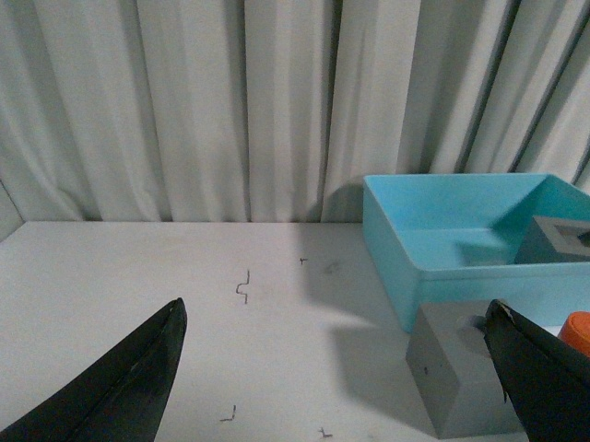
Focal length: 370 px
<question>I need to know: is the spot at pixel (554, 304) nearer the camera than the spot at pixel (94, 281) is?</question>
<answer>yes</answer>
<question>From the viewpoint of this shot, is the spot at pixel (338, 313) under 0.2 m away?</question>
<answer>no</answer>
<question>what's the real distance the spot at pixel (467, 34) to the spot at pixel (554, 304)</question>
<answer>~0.352 m</answer>
